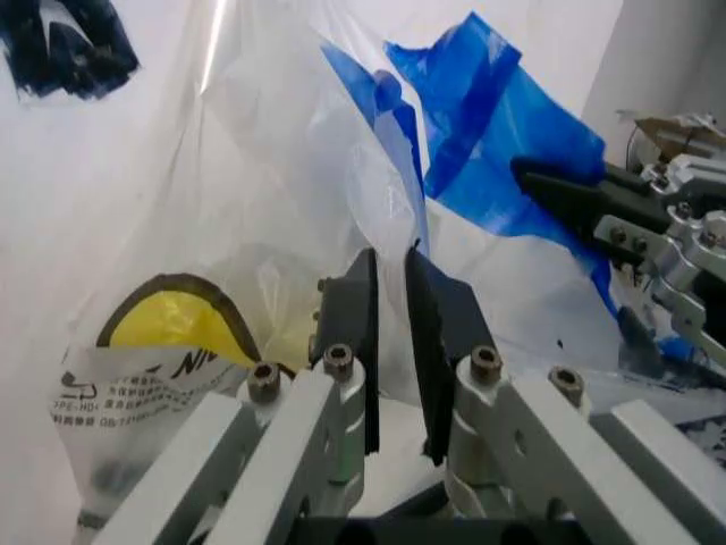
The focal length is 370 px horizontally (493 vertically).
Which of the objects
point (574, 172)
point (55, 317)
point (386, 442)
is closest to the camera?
point (574, 172)

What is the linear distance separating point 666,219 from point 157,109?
286mm

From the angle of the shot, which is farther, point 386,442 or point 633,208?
point 386,442

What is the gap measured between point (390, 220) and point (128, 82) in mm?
187

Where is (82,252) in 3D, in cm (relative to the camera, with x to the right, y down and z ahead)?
(-17.9, -1.0, 23.3)

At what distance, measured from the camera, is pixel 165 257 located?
0.256m

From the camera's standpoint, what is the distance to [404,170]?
147 mm

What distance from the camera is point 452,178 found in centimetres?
18.5

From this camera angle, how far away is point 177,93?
0.775ft

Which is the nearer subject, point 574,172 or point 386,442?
point 574,172

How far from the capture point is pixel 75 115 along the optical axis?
8.24 inches

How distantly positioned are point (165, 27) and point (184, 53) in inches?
0.57

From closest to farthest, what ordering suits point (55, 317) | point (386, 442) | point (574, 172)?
point (574, 172) < point (55, 317) < point (386, 442)

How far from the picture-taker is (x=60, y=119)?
20.6cm

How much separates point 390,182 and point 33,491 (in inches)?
12.03

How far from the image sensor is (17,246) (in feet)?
0.698

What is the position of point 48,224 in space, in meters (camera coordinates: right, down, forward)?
(-0.188, -0.022, 0.218)

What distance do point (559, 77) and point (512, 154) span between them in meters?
0.382

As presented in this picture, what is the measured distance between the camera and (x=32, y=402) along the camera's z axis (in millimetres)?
242

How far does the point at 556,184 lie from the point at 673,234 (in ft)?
0.181

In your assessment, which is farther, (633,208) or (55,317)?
(55,317)

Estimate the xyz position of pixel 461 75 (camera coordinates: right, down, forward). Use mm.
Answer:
(48, -72, 178)

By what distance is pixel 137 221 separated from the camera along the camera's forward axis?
9.70 inches
